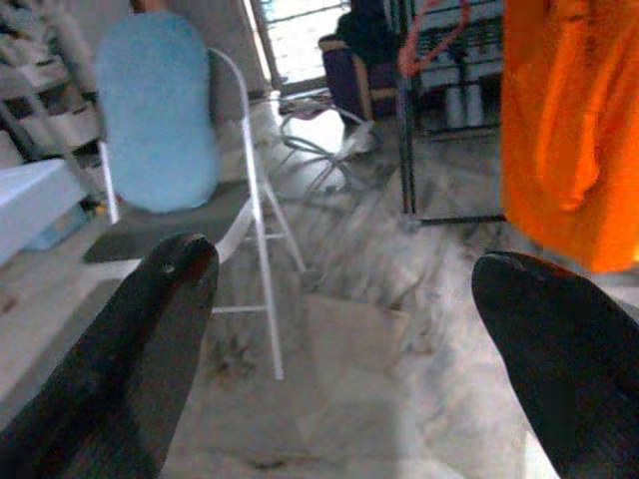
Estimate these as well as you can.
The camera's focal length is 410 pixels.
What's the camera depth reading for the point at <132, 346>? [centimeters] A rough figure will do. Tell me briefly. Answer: It's about 6 cm away.
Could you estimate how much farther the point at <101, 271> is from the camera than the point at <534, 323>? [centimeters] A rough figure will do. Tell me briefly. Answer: Around 77 cm deeper.
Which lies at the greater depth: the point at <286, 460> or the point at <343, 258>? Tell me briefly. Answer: Looks like the point at <343, 258>.
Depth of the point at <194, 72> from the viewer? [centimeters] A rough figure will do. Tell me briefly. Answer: I'd say 89 cm.
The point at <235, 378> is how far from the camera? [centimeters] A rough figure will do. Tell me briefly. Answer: It's 104 cm away.
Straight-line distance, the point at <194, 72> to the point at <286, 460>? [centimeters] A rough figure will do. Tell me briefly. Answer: Estimated: 86 cm.
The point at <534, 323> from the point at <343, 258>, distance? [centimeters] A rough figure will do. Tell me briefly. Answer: I'd say 126 cm.
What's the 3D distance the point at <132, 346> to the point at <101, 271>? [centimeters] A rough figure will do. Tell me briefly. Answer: Looks like 90 cm.
